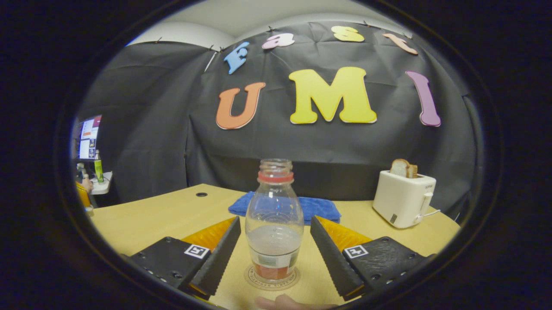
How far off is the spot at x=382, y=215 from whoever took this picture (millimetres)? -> about 321 millimetres
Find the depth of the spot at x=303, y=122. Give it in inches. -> about 21.7 inches
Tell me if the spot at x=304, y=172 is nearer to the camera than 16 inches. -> no
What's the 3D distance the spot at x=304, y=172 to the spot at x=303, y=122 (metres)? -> about 0.236 metres
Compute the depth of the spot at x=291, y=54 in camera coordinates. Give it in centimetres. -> about 57.5 centimetres
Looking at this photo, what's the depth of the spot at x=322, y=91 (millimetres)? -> about 507 millimetres
